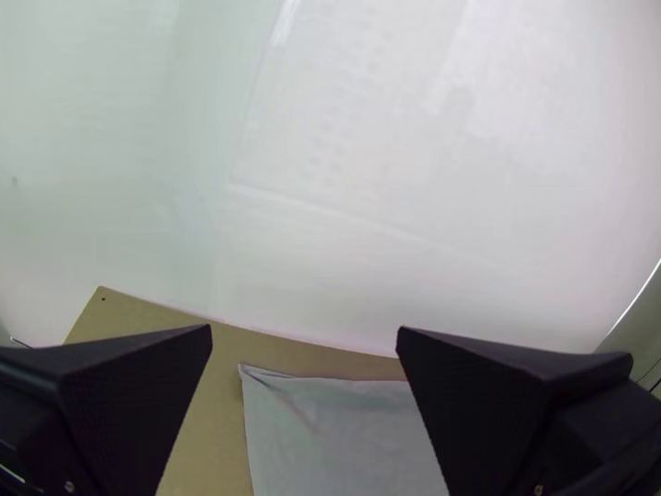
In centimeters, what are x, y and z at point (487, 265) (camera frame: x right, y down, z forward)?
(28.2, 3.1, 52.2)

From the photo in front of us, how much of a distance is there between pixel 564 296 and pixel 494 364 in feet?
2.534

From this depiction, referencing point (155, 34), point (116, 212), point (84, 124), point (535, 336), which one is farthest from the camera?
point (535, 336)

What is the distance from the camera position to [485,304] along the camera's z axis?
57.6 centimetres

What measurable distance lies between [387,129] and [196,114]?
24.1cm

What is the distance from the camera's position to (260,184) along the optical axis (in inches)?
15.90

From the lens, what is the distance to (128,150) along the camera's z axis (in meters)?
0.351

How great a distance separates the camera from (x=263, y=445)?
36.1 centimetres

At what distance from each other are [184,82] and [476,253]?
50.8cm

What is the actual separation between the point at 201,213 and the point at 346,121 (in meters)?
0.232

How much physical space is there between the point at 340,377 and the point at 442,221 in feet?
0.992

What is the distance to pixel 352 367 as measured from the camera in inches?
21.04

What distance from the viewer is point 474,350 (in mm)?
67

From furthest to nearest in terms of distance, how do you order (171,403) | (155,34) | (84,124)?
(84,124), (155,34), (171,403)

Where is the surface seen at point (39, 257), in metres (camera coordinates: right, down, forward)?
(-0.549, 0.016, 0.414)

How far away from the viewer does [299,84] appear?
1.114 ft

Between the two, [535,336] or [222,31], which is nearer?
[222,31]

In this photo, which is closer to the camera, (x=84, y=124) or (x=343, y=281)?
(x=84, y=124)

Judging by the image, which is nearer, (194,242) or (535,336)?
(194,242)

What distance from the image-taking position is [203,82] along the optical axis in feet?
1.056

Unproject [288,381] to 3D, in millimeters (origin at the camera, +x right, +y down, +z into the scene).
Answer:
(-63, 210, 465)

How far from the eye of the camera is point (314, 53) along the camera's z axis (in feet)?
1.051

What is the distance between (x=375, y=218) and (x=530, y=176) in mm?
274
